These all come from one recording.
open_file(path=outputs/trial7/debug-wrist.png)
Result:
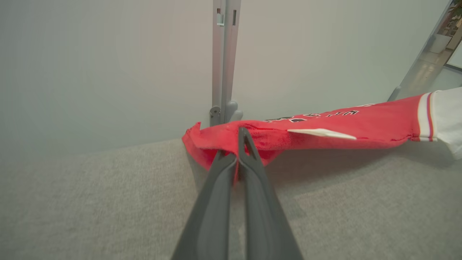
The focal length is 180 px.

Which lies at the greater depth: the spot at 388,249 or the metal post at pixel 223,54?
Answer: metal post at pixel 223,54
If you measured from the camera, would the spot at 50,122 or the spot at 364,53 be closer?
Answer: spot at 50,122
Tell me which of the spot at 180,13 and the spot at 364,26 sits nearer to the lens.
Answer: spot at 180,13
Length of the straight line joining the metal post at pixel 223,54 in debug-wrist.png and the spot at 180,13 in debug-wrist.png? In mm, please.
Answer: 144
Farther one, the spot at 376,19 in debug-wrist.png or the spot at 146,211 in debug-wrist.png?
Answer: spot at 376,19 in debug-wrist.png
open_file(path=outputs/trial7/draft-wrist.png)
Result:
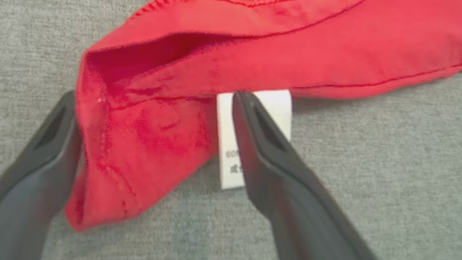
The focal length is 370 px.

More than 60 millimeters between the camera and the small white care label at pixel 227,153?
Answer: Yep
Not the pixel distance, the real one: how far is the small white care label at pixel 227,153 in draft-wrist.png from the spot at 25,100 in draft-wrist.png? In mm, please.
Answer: 70
